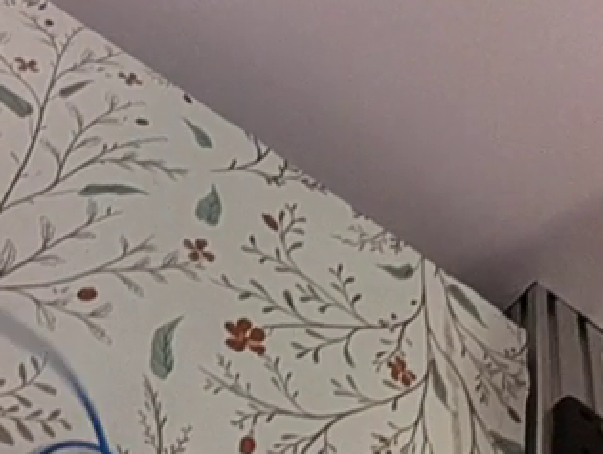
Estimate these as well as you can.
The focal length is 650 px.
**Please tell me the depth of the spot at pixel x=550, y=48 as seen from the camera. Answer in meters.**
0.37 m

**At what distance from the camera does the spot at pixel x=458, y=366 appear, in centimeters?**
31 cm

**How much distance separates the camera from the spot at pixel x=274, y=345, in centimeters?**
26 cm

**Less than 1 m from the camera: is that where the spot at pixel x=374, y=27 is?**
Yes

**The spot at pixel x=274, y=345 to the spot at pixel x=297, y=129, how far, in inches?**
8 in

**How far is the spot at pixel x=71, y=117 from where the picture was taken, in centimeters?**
30 cm

